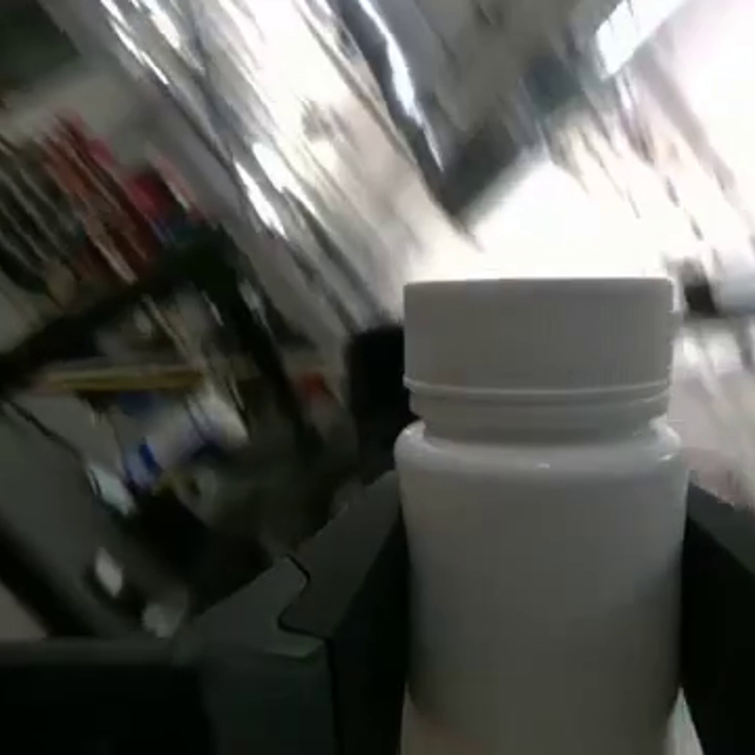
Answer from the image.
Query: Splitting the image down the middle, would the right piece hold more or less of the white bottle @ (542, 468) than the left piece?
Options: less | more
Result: more
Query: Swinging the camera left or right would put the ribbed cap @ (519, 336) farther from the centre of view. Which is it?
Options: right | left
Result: left
